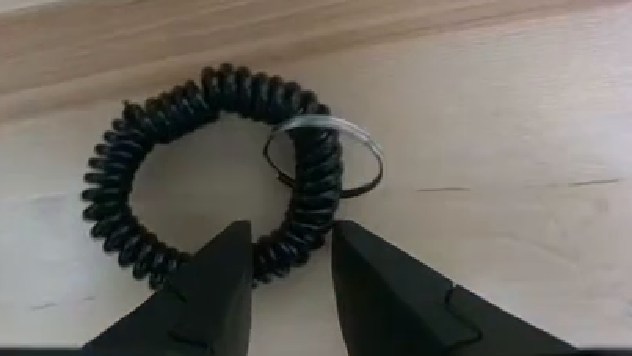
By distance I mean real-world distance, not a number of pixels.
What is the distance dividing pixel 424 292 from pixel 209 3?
71mm

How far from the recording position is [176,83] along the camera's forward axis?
0.351 feet

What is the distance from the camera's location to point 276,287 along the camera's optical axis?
0.378 ft

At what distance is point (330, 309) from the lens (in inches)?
4.57

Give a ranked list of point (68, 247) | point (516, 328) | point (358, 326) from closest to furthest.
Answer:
1. point (516, 328)
2. point (358, 326)
3. point (68, 247)

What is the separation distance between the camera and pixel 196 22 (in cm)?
10.5

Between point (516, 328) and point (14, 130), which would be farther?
point (14, 130)

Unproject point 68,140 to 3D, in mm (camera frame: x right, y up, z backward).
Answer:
(-57, 8, -110)

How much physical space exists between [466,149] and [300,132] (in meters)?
0.035

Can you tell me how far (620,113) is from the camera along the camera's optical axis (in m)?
0.109

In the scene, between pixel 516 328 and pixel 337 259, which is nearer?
pixel 516 328

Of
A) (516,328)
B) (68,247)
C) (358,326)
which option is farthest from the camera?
(68,247)

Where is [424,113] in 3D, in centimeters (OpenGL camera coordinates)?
(2.2, 1.3, -10.9)

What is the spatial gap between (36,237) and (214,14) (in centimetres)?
6.7

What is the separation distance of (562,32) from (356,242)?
59mm

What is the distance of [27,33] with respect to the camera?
0.105m

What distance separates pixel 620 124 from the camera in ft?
0.359

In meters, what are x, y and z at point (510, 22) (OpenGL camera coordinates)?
(0.038, 0.031, -0.106)

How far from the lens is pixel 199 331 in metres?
0.061

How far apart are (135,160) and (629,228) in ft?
0.337

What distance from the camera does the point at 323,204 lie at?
104mm

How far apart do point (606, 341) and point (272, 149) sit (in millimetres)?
81

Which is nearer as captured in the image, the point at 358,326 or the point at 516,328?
the point at 516,328
